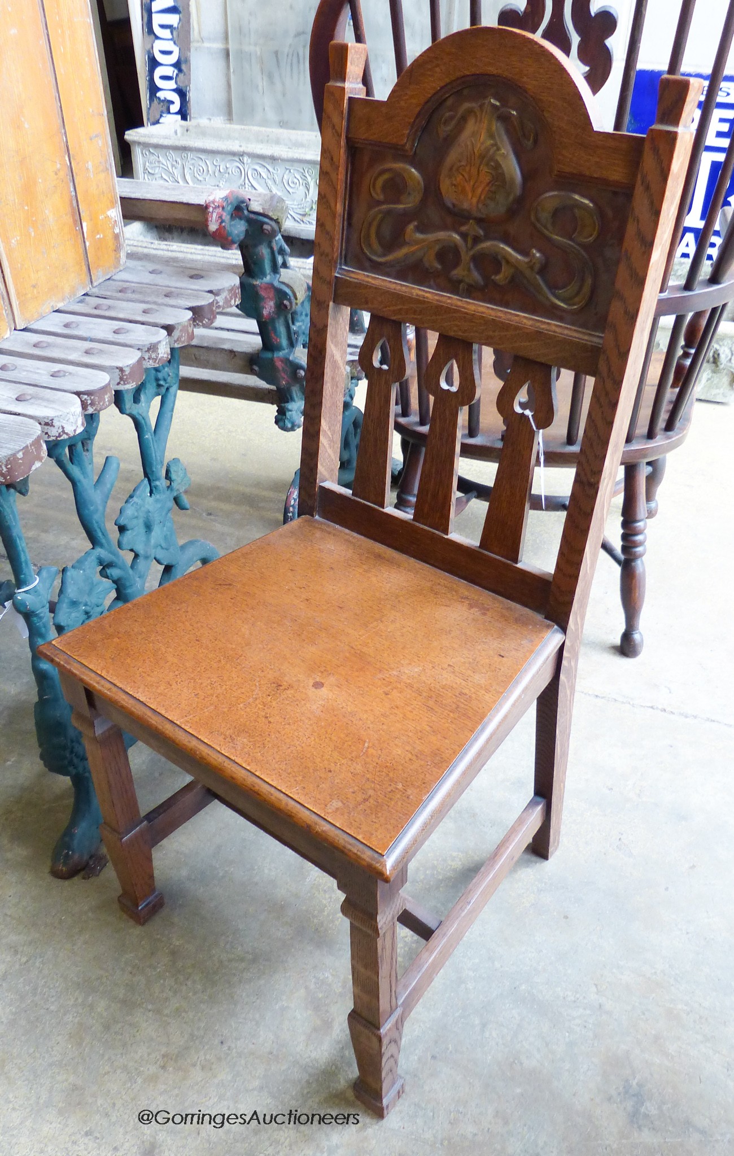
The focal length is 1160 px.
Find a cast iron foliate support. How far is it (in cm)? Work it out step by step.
Pixel: (97, 576)
Edge pixels: (51, 867), (176, 349)
Apparent size = √((176 - 51)² + (867 - 349)²) = 533 px
Actual size ≈ 62.3 cm
Depth = focal length · actual size / apparent size = 1160 · 62.3 / 533 = 135.6 cm
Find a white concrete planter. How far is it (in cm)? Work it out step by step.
Pixel: (234, 162)
Edge pixels: (125, 136), (317, 180)
Apparent size = √((317 - 125)² + (180 - 136)²) = 197 px
Actual size ≈ 53.7 cm
Depth = focal length · actual size / apparent size = 1160 · 53.7 / 197 = 316.2 cm
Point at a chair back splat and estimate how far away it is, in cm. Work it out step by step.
Pixel: (484, 273)
Edge pixels: (466, 578), (498, 28)
Apparent size = √((498 - 466)² + (578 - 28)²) = 551 px
Actual size ≈ 51.1 cm
Depth = focal length · actual size / apparent size = 1160 · 51.1 / 551 = 107.6 cm
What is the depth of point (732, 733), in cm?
153.6
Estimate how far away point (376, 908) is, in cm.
95.0
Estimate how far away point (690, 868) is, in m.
1.35
